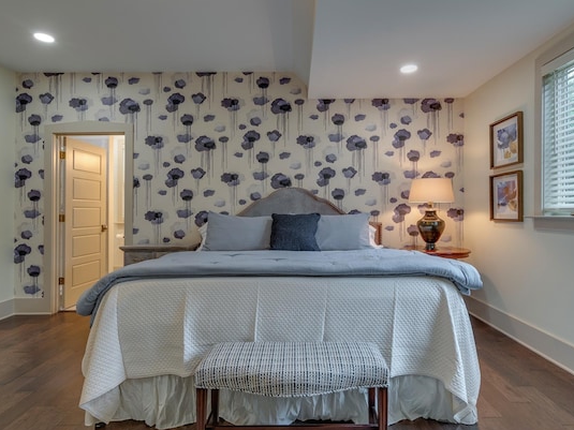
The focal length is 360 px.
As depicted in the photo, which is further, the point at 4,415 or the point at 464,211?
the point at 464,211

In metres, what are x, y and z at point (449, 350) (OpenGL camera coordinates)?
(0.76, -0.63, -1.66)

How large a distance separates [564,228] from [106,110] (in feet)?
13.7

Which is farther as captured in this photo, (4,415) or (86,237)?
(86,237)

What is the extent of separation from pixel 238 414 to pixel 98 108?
3377 millimetres

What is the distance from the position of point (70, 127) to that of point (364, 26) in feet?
10.3

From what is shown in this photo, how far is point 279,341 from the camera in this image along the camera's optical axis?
1716mm

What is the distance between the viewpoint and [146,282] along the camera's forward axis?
1.78m

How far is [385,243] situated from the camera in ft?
12.4

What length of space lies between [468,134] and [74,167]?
4.28 meters

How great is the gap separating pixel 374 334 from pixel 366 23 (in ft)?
6.10

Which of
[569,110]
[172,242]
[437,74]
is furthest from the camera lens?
[172,242]

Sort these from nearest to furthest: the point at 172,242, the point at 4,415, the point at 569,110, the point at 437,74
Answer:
1. the point at 4,415
2. the point at 569,110
3. the point at 437,74
4. the point at 172,242

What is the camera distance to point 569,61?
2.31 meters

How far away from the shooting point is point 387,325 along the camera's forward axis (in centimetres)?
171

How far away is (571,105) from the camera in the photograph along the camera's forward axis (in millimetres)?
2351

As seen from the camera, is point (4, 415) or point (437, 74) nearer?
point (4, 415)

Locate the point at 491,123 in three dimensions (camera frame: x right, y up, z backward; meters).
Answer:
(1.86, 0.83, -3.20)

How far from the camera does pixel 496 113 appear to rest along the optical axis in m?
3.16

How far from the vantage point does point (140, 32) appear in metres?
2.93

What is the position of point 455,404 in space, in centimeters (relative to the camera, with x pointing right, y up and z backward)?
(80, -90, -169)

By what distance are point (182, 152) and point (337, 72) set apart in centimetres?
177

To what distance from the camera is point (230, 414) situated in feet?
5.77
